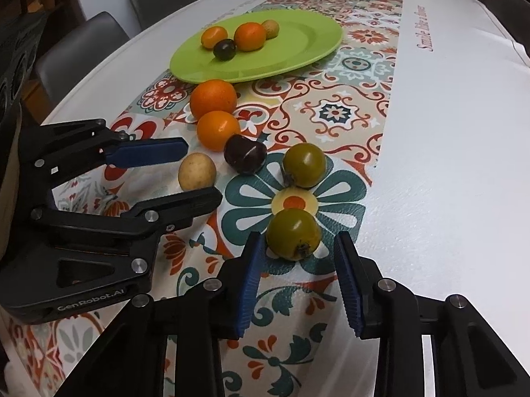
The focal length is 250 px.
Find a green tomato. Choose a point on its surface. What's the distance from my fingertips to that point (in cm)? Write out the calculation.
Where the fingertips would meet: pixel (301, 239), depth ≈ 12.9 cm
Green tomato: pixel (293, 233), depth ≈ 11.6 cm
Forward = object depth - fingertip depth = 11.6 - 12.9 = -1.3 cm
Right of the fingertips ≈ -0.4 cm
Down from the fingertips ≈ -0.7 cm
Distance = √(forward² + right² + down²) = √((-1.3)² + (-0.4)² + (-0.7)²) = 1.5 cm
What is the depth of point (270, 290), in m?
0.123
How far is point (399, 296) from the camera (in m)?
0.064
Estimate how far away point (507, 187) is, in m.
0.146
